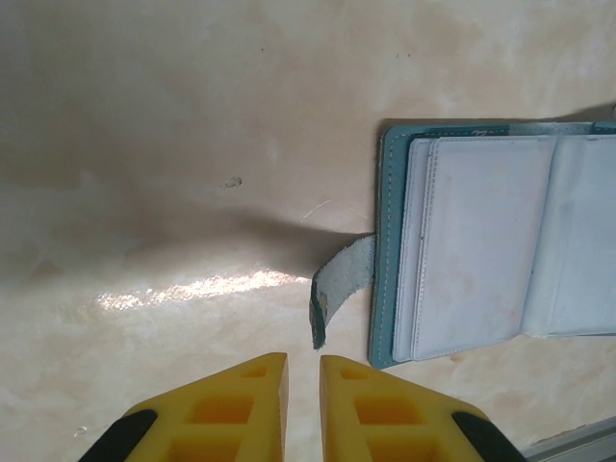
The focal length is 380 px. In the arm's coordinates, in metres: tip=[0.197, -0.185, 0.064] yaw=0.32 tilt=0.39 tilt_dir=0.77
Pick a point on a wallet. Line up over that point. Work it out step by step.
Wallet: at (491, 249)
Going straight down, the gripper lands at: (255, 287)
Gap right in the image ≈ 0.101 m
Gap up in the image ≈ 0.008 m
Image right, in the arm's axes = (cos(yaw), sin(yaw)) = (cos(0.32), sin(0.32)) = (0.949, 0.315)
Image up, in the arm's axes = (-sin(yaw), cos(yaw)) = (-0.315, 0.949)
Move = gap right × image right + gap up × image up = 0.101 × (0.949, 0.315) + 0.008 × (-0.315, 0.949) = (0.093, 0.039) m
New position = tip + move = (0.197, -0.185) + (0.093, 0.039) = (0.290, -0.146) m
Length of the move = √(0.093² + 0.039²) = 0.101 m
Lined up before moving (within 0.02 m)? 0.101 ≥ 0.02, so no
